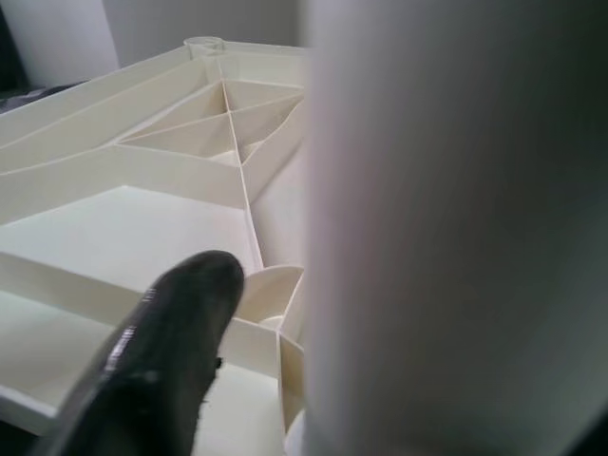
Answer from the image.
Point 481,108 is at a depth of 59 millimetres.
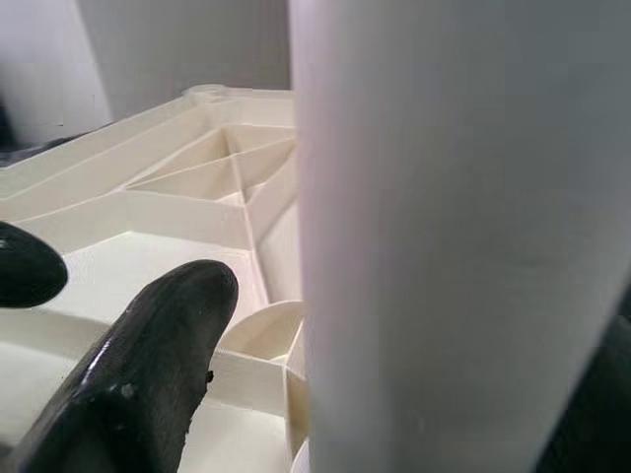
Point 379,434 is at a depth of 64 millimetres.
